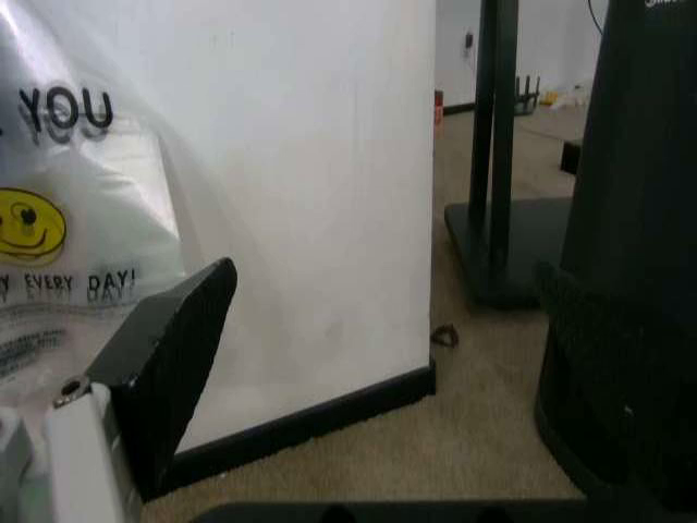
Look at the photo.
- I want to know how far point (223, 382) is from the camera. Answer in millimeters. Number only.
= 536
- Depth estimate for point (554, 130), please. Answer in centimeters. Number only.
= 212.5
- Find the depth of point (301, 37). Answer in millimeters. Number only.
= 424
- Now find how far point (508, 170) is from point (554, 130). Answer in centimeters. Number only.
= 162.7
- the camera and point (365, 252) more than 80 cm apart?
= No
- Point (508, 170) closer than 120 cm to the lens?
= Yes
